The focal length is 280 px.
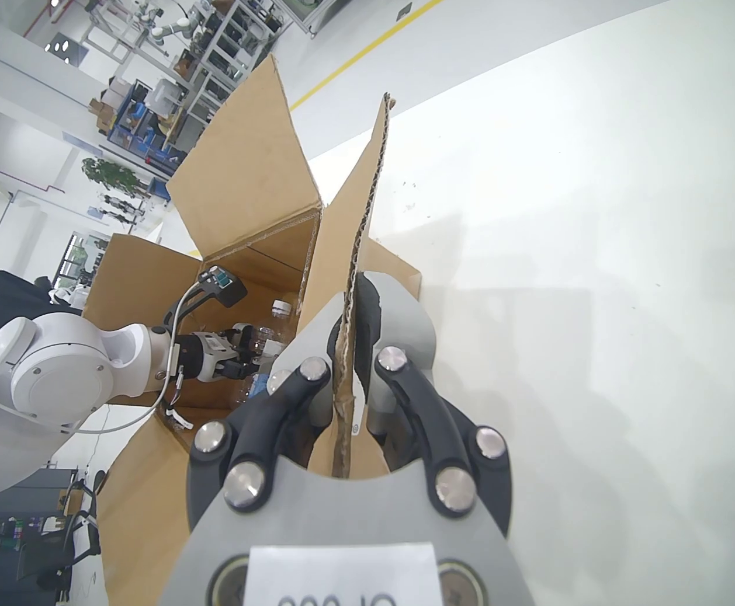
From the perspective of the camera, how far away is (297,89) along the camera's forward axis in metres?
2.693

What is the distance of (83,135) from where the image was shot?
3979 millimetres

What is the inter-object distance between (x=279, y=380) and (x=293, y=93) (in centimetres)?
352.3

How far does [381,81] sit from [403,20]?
528mm

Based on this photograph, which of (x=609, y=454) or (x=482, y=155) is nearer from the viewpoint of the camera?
(x=609, y=454)

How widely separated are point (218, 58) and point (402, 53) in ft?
12.217

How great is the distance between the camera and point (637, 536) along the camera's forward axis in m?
0.164

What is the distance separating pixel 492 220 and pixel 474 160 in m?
0.091

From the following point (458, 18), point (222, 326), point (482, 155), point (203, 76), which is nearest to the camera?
point (482, 155)

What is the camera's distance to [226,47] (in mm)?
3648

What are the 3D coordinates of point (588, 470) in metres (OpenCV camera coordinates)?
(0.159, 0.121, 0.196)

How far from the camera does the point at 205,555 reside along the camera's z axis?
0.047 m

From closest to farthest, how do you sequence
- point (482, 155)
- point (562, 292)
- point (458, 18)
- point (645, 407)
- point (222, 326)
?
1. point (645, 407)
2. point (562, 292)
3. point (482, 155)
4. point (222, 326)
5. point (458, 18)

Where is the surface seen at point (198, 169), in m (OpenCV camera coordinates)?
(-0.204, -0.161, 0.317)

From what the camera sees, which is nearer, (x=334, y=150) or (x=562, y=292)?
(x=562, y=292)

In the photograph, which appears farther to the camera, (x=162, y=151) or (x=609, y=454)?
(x=162, y=151)

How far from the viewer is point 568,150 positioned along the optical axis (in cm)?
25.8

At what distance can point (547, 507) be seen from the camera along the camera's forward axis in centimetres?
20.5

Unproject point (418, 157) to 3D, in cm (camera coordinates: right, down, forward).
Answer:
(7.2, -21.2, 39.5)

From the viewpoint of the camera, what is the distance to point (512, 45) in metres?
1.114

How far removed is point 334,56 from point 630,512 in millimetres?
3200

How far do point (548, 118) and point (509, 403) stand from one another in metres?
0.292

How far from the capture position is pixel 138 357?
277 millimetres
